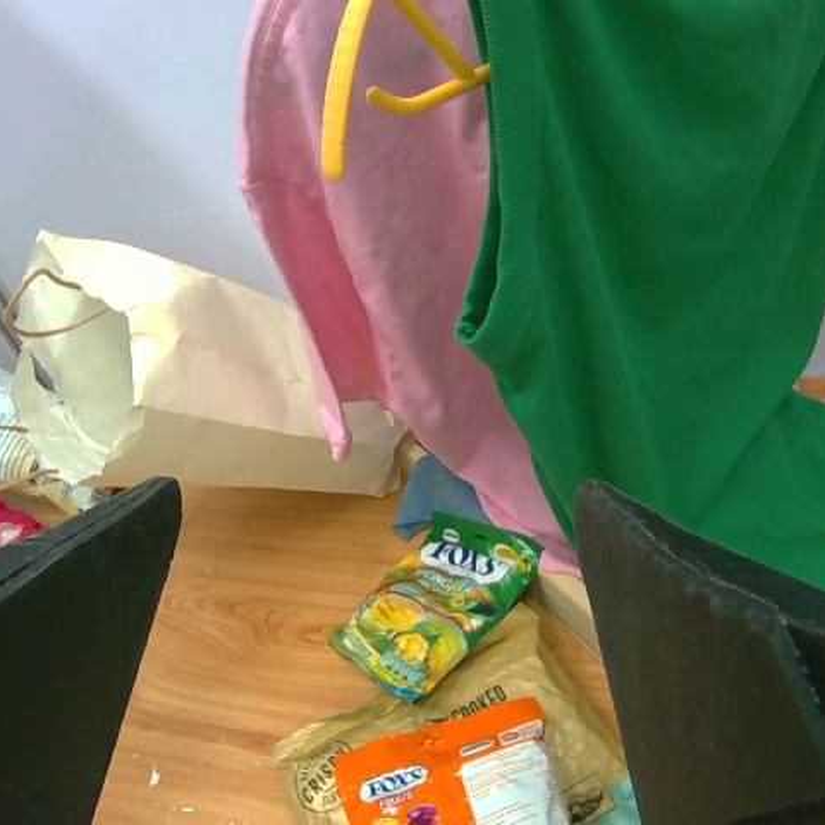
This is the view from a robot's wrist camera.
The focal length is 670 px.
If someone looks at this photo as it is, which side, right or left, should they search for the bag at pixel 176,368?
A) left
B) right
A) left
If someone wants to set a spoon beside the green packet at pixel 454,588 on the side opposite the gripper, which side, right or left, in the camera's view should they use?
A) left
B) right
B) right
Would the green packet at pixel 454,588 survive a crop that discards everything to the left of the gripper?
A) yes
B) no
A) yes
